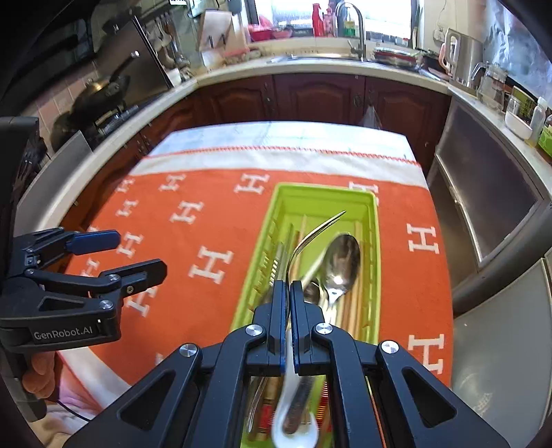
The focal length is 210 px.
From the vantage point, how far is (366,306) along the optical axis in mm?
184

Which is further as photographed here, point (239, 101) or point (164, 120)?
point (239, 101)

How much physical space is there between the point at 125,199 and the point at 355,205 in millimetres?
460

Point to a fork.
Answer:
(310, 234)

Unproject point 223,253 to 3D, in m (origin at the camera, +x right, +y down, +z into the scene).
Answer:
(-0.078, 0.022, 0.259)

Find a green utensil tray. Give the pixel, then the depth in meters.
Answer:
(374, 248), 0.196 meters

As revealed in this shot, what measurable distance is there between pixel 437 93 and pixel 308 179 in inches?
31.22

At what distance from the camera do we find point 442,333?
0.166m

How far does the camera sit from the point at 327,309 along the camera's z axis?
0.193 m

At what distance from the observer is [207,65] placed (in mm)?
783

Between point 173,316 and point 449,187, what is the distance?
34.44 inches

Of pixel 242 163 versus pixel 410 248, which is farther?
pixel 242 163

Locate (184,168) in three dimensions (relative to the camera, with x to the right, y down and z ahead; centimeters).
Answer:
(-21.4, -14.4, 39.3)

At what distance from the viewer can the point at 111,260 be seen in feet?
0.889

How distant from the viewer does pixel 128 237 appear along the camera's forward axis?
29.6 cm

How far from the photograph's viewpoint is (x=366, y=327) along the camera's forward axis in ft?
0.545

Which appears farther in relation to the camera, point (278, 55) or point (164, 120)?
point (278, 55)

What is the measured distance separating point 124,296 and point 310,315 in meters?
0.106

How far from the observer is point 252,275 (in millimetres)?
188
